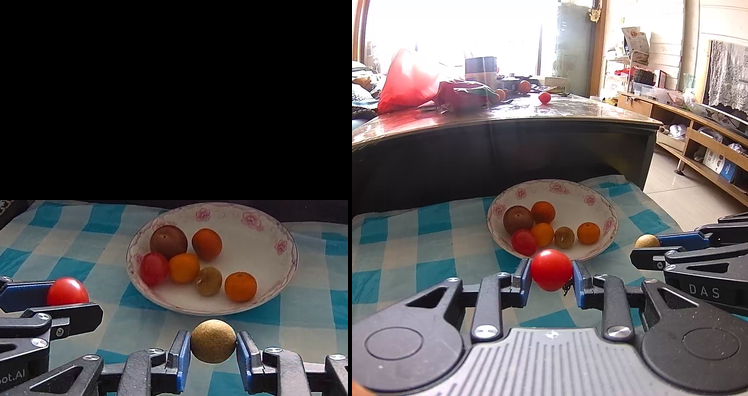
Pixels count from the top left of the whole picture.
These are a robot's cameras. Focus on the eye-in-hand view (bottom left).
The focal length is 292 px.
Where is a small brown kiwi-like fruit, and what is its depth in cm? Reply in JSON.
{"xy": [214, 341], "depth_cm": 13.5}
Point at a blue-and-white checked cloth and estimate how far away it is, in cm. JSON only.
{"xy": [66, 234], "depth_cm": 38.1}
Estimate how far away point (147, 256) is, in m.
0.29
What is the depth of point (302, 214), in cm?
37.6
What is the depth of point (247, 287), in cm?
27.2
